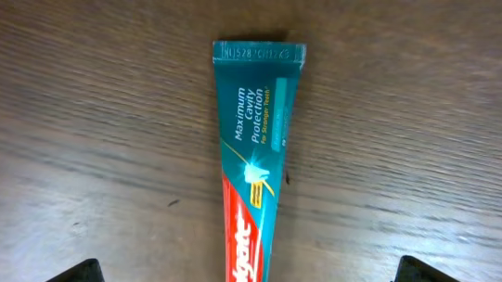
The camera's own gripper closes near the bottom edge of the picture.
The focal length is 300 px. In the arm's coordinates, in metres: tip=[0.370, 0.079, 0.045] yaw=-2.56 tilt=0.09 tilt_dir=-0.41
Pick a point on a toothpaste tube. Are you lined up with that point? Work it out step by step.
Toothpaste tube: at (258, 66)
Going straight down, the gripper lands at: (254, 219)
Gap right in the image: about 0.001 m
Gap up in the image: about 0.059 m
Image right, in the arm's axes = (cos(yaw), sin(yaw)) = (cos(-2.56), sin(-2.56)) = (-0.836, -0.549)
Image up, in the arm's axes = (-sin(yaw), cos(yaw)) = (0.549, -0.836)
Move = gap right * image right + gap up * image up = 0.001 * (-0.836, -0.549) + 0.059 * (0.549, -0.836) = (0.032, -0.050) m
New position = tip + move = (0.370, 0.079) + (0.032, -0.050) = (0.402, 0.029) m
Distance to move = sqrt(0.032^2 + (-0.050)^2) = 0.059 m
Lined up (within 0.02 m)? 0.059 >= 0.02, so no
